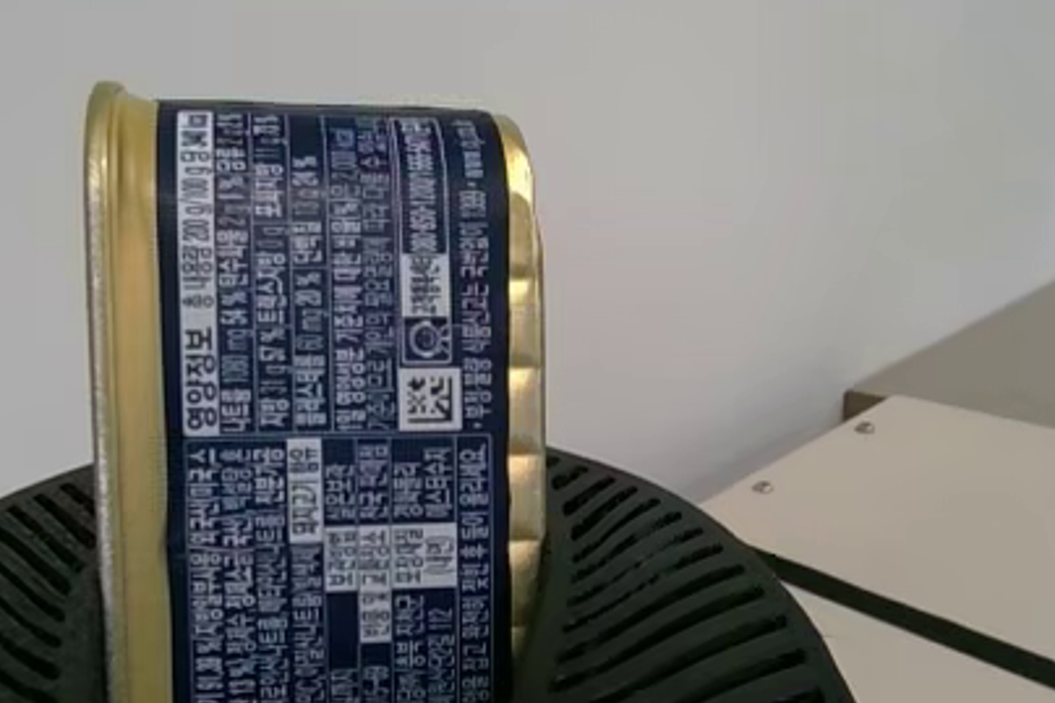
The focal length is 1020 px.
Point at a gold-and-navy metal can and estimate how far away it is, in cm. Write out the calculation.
Position in the image: (314, 273)
Endpoints: (100, 494), (544, 475)
Size in pixels = √((544 - 100)² + (494 - 475)²) = 444 px
Physical size ≈ 4.5 cm
Distance = focal length · physical size / size in pixels = 1020 · 4.5 / 444 = 10.3 cm
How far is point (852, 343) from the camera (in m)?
0.890
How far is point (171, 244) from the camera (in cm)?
9.9
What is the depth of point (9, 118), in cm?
43.8
